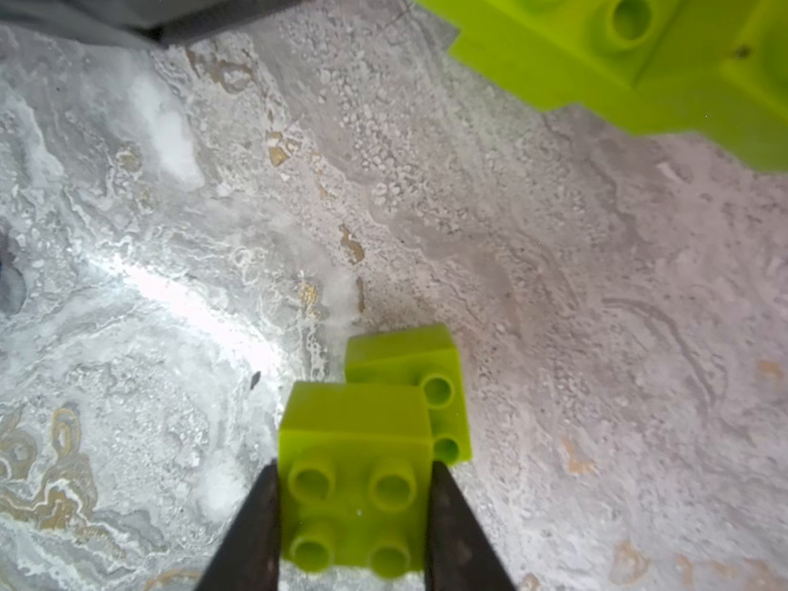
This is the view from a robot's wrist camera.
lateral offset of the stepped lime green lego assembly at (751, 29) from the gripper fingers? Right: 5.7 cm
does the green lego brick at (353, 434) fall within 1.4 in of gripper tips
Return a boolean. True
